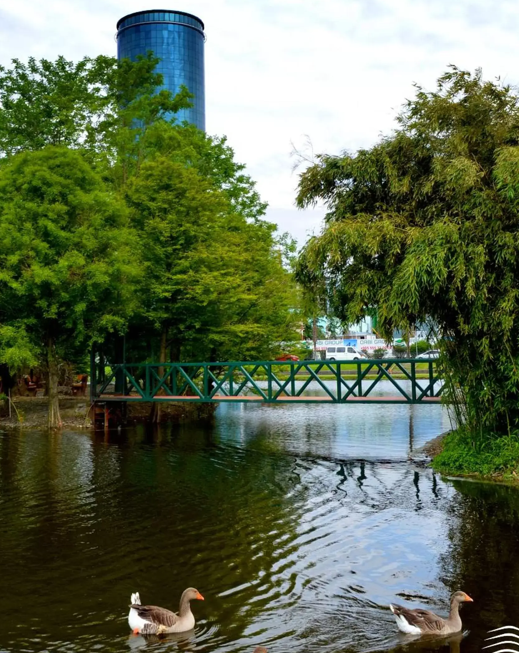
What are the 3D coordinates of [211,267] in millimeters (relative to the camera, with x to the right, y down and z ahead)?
(-2079, -2527, 30967)

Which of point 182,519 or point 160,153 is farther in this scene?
point 160,153

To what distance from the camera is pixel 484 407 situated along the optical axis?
1757 cm

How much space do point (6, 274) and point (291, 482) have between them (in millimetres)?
14885

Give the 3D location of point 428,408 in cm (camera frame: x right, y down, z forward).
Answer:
(886, 430, 3820)

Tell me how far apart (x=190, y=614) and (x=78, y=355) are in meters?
27.1

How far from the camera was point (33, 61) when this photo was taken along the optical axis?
36919 mm

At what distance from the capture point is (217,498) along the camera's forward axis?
16078 millimetres

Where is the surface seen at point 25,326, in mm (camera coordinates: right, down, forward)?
(-9568, 11, 29118)

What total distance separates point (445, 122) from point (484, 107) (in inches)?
35.5

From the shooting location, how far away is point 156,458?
2206 centimetres

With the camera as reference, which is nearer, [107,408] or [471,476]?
[471,476]

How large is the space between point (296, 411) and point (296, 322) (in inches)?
199

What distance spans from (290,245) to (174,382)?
68.2 feet

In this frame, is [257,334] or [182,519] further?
[257,334]

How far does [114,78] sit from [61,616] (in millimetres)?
34788

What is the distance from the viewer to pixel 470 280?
15395 millimetres

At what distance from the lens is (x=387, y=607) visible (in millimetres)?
9086

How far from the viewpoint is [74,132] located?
119 feet

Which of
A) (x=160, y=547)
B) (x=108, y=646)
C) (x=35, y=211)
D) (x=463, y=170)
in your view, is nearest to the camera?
(x=108, y=646)

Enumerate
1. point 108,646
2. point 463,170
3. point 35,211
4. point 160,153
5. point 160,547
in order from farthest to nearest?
point 160,153 → point 35,211 → point 463,170 → point 160,547 → point 108,646

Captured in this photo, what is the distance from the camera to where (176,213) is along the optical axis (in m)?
31.0

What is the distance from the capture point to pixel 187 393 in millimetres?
35794
